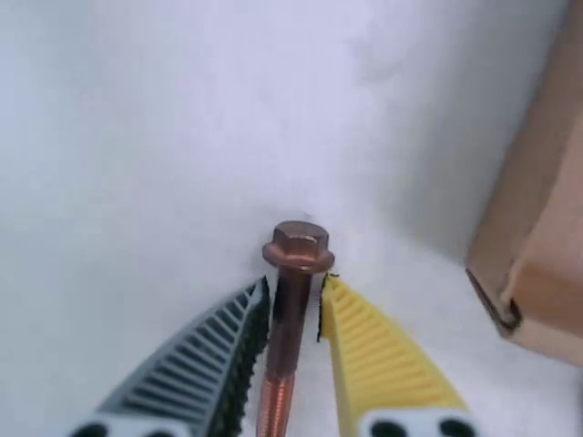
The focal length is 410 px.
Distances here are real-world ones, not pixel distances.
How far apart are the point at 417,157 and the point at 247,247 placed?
0.060 m

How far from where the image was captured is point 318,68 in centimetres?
12.0

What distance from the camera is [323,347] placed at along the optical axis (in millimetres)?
145

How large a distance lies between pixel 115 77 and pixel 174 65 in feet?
0.063

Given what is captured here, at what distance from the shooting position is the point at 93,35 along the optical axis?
0.409 ft

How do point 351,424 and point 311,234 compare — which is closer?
point 351,424

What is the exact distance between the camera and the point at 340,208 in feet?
0.417

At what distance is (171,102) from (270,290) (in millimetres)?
68

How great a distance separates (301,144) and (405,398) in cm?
7.4

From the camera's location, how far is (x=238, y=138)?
12.6cm

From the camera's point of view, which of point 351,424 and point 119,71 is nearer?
point 351,424

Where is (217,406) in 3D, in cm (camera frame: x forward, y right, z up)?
(8.3, -1.5, -3.8)

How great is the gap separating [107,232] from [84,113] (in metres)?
0.038

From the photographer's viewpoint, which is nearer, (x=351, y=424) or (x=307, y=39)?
(x=351, y=424)

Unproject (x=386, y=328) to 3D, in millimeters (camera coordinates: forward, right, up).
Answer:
(104, 24, -28)

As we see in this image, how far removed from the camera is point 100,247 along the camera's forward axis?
0.452 ft

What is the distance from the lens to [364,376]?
9.2 centimetres

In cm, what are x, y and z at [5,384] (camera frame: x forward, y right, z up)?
(15.3, -10.7, -6.2)

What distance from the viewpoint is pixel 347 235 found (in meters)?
0.129

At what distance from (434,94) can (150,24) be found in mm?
86

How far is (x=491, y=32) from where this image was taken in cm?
11.4
